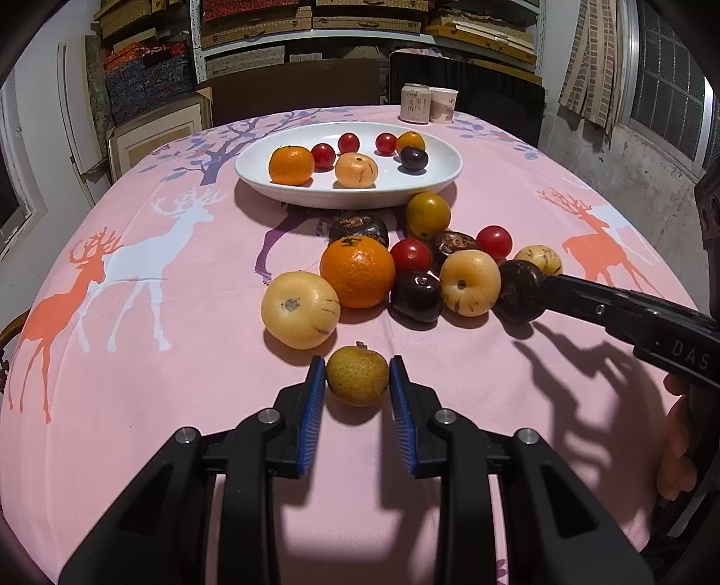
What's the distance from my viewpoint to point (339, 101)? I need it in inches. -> It's about 44in away.
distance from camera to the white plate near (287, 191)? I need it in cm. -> About 20cm.
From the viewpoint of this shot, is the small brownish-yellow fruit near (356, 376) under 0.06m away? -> No
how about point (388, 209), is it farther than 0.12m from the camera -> Yes
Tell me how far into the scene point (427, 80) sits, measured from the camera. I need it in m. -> Looks like 1.04m.
